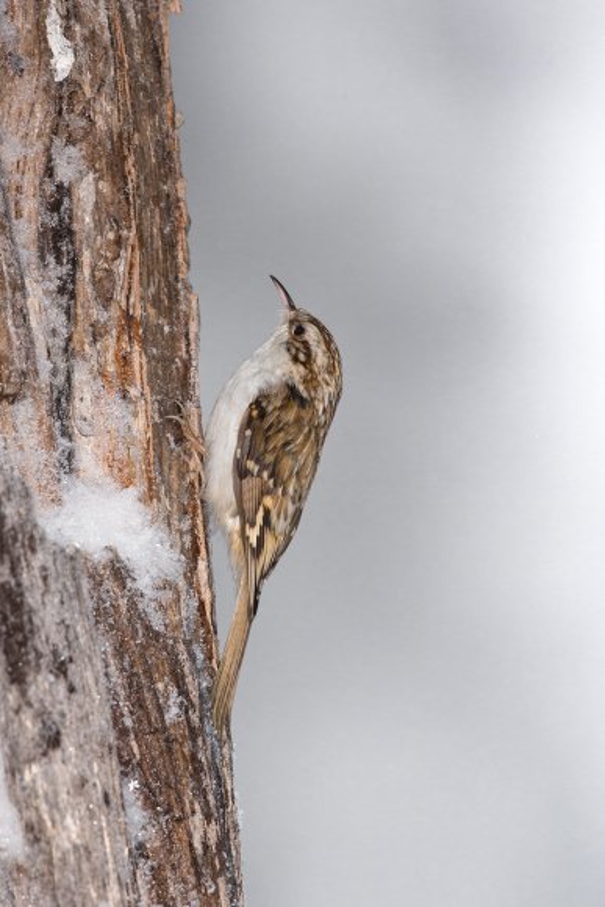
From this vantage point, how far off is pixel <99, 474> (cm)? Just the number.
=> 38.5
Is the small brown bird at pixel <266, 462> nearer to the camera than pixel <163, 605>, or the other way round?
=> pixel <163, 605>
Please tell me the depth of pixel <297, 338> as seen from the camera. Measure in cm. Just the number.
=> 49.9
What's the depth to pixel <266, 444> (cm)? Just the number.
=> 48.2
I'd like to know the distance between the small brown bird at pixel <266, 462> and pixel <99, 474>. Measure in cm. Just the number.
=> 10.1
